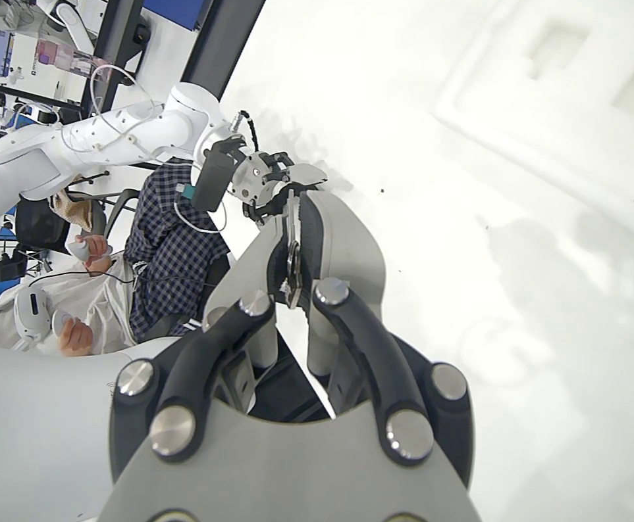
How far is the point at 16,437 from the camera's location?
334mm

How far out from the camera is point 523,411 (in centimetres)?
33.4

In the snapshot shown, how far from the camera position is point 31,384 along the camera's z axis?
0.373m

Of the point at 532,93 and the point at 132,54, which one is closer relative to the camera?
the point at 532,93

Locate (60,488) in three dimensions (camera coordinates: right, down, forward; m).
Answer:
(-0.295, 0.265, 0.360)

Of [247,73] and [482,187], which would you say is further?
[247,73]

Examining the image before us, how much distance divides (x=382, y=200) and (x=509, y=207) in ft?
0.498

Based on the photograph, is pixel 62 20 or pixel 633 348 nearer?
pixel 633 348

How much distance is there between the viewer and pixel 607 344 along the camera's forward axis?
0.286 m

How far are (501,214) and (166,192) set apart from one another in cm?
77.3

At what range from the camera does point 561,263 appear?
30.4 centimetres

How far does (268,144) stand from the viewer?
1.854 ft

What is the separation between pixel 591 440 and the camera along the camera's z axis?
11.69 inches

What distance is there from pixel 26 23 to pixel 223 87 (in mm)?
2737

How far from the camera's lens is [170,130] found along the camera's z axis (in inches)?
17.12

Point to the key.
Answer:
[291, 269]

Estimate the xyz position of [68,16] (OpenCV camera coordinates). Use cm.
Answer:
(-194.4, -188.5, 201.5)

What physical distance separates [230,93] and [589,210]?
0.661m
